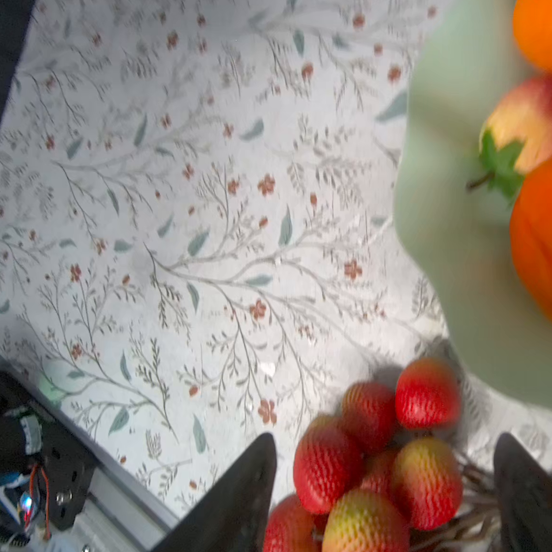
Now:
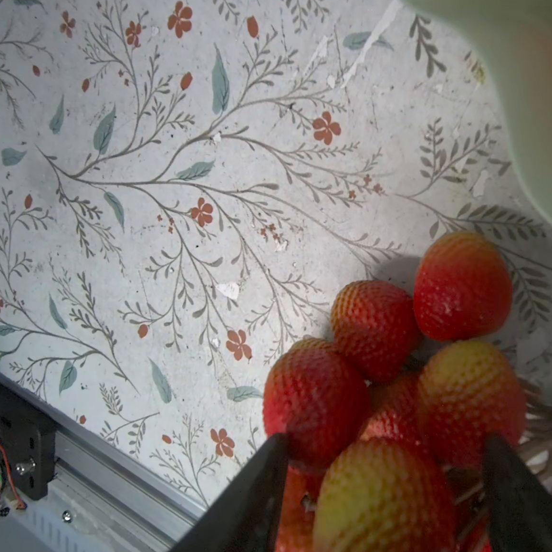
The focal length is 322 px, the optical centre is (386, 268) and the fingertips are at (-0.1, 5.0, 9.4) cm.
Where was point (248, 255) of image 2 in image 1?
[286, 344]
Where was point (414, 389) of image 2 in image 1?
[393, 464]
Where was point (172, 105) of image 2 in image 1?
[250, 235]
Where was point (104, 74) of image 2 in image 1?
[207, 207]
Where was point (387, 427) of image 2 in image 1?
[374, 487]
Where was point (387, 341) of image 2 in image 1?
[377, 426]
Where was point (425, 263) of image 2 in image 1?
[406, 375]
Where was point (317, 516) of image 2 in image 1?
[323, 543]
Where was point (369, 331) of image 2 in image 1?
[366, 417]
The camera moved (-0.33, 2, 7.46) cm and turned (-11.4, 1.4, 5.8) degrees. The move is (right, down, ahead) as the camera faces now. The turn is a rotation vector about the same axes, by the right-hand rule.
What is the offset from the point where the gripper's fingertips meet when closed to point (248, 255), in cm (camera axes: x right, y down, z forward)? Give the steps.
Match in image 1: (286, 344)
Lens distortion: small
Corrected for the turn = (286, 344) rotated by (11.4, -1.4, -5.8) degrees = (285, 289)
Parallax in x = 285 - 248 = 37 px
Pixels from centre = 285 - 386 = -101 px
Depth = (focal length * move right - pixels from centre * move ahead) / parallax = (322 * (-0.33) - (-101) * 7.46) / 37 = (-106.26 - (-753.46)) / 37 = 647.2 / 37 = 17.5 cm
Right of the camera = (x - centre x) * depth / focal length = (248 - 386) * 17.5 / 322 = -7.5 cm
Down from the camera = (y - centre y) * depth / focal length = (255 - 268) * 17.5 / 322 = -0.7 cm
From the fingertips = (right, down, depth) - fingertips = (-7.5, -0.7, 17.5) - (-0.1, 5.0, 9.4) = (-7.4, -5.7, 8.1) cm
Between the fingers? no
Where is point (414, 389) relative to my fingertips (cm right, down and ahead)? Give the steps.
Match in image 1: (393, 464)
Lens distortion: small, but non-square pixels can throw off triangulation
Estimated depth ~ 12.3 cm
Right of the camera ~ 1.1 cm
Down from the camera ~ 4.3 cm
From the fingertips = (right, down, depth) - fingertips = (1.1, 4.3, 12.3) - (-0.1, 5.0, 9.4) = (1.2, -0.7, 2.9) cm
Between the fingers? no
